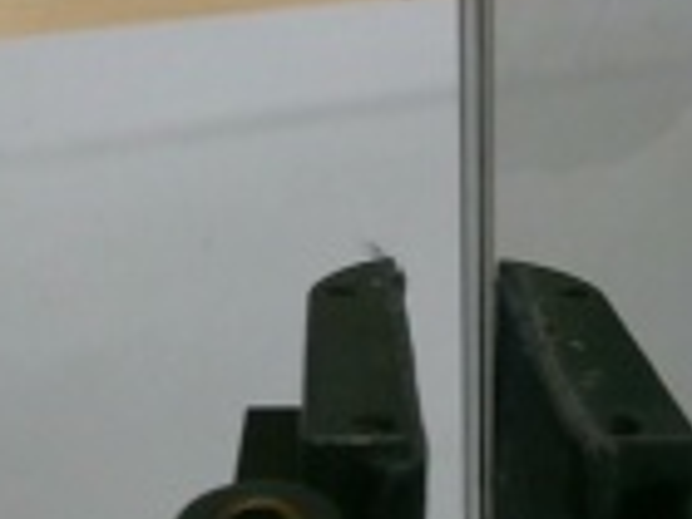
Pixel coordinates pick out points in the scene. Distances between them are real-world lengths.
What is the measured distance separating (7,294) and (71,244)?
0.060ft

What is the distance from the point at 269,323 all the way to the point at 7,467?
0.061 m

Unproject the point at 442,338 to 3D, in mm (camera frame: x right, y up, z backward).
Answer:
(21, -17, -233)

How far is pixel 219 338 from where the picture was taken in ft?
0.722

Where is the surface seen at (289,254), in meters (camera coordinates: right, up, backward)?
(-0.013, 0.001, -0.239)

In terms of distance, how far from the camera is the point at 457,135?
27.7 cm

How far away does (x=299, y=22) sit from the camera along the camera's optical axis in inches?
11.59

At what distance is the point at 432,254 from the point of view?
9.77 inches

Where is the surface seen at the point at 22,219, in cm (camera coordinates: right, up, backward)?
(-6.9, 0.8, -22.9)

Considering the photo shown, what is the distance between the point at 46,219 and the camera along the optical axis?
9.07 inches

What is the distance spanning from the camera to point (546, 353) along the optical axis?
0.088m

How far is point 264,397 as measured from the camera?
21.3cm

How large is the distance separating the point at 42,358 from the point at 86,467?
0.083 feet

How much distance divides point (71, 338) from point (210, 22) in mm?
109

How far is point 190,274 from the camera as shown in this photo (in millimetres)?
229

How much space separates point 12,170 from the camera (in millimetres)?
237
